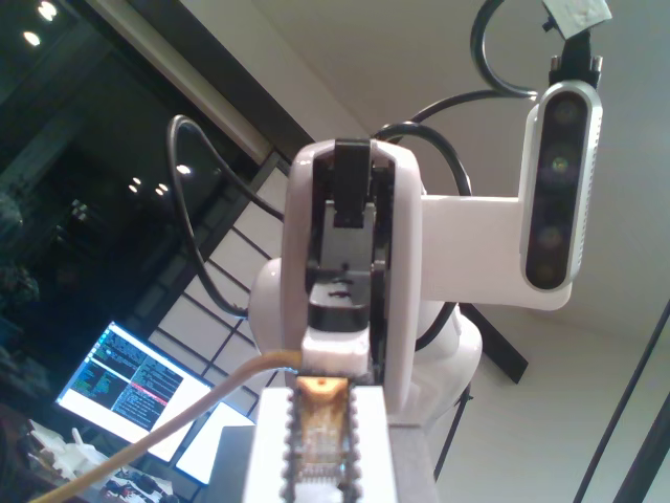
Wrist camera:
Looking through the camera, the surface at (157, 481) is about 2.34 m away.
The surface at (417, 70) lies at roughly 2.62 m from the camera.
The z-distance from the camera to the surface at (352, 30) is 2.63 m.
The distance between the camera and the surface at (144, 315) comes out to 2.92 m.
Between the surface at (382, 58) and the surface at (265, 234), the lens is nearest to the surface at (382, 58).
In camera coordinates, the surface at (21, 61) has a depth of 2.69 m.
